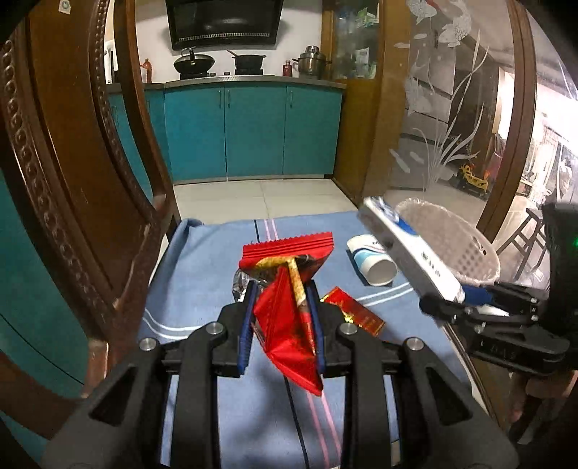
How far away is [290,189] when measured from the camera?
1.552 meters

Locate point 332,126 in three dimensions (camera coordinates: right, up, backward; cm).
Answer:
(39.0, 78.6, -148.9)

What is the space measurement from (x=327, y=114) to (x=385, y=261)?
1454mm

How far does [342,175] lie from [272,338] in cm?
166.1

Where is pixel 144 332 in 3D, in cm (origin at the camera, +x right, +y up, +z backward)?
(-15.7, -11.6, -20.4)

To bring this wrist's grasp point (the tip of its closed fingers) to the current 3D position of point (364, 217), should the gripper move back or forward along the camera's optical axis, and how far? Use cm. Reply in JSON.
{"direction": "forward", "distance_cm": 5.6}

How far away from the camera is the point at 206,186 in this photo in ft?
5.050

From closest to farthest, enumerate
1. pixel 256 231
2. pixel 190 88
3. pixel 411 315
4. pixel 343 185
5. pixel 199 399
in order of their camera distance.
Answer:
pixel 199 399, pixel 411 315, pixel 256 231, pixel 190 88, pixel 343 185

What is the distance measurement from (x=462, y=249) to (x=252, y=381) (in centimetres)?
54.3

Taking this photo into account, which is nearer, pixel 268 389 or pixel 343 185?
pixel 268 389

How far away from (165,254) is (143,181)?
0.891 metres

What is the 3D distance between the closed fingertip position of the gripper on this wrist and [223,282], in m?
0.214

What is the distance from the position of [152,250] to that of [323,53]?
83.32 inches

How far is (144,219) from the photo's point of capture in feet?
0.855

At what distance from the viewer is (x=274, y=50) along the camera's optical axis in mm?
1429

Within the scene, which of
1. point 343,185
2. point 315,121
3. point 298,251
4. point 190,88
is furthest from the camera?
point 343,185

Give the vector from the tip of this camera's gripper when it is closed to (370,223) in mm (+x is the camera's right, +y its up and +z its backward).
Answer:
(79, 42, -52)

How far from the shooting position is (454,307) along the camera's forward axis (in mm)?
122

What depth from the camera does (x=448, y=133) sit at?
0.613 m

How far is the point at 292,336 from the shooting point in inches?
3.26

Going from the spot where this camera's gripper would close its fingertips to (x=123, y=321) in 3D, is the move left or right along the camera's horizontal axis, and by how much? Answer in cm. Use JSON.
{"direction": "left", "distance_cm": 14.9}

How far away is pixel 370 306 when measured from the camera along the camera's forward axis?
0.946 ft

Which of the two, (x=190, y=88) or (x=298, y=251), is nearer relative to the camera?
(x=298, y=251)

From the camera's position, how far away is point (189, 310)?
27.5 centimetres

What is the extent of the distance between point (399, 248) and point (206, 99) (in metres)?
1.492

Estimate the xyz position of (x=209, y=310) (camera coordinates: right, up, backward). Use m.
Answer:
(-0.096, -0.106, -0.280)

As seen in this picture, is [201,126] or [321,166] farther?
[321,166]
